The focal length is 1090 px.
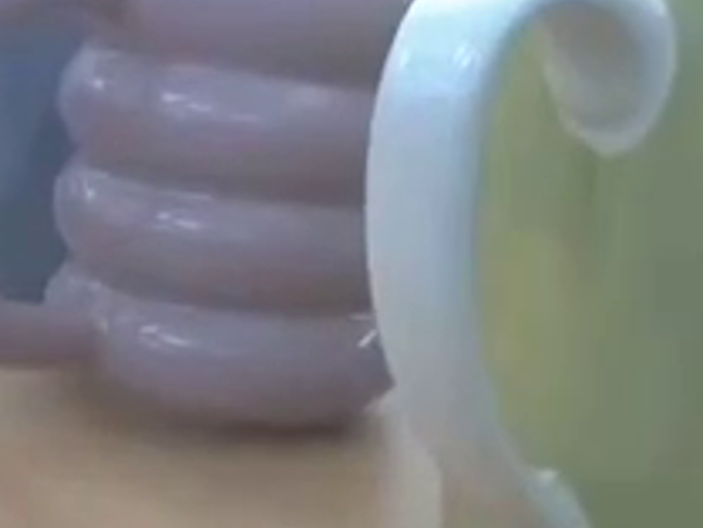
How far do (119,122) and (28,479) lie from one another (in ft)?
0.25

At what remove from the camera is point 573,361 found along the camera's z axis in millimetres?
154

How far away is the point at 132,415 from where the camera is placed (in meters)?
0.25

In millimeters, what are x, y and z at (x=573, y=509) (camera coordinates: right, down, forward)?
(33, 36, 158)

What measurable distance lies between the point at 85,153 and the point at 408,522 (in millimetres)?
106

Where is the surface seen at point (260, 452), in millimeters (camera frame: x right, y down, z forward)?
(-20, 42, 240)

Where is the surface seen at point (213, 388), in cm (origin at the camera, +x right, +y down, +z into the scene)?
(-2.9, 2.7, 23.4)

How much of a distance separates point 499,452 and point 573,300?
2.6 centimetres

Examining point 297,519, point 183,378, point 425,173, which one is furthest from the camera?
point 183,378

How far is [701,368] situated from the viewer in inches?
5.83

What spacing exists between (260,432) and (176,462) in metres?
0.03

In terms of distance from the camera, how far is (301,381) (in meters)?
0.24

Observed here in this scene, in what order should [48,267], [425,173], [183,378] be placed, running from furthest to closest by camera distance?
[48,267] → [183,378] → [425,173]

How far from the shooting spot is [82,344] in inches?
9.27

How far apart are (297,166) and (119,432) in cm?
7.1

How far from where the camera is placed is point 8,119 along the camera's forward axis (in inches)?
10.29

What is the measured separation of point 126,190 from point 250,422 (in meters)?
0.06

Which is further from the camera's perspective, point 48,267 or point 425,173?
point 48,267

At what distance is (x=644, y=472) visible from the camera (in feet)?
0.51

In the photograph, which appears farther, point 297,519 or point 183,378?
point 183,378

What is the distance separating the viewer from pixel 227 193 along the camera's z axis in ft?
0.76

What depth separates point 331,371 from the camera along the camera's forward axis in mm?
243
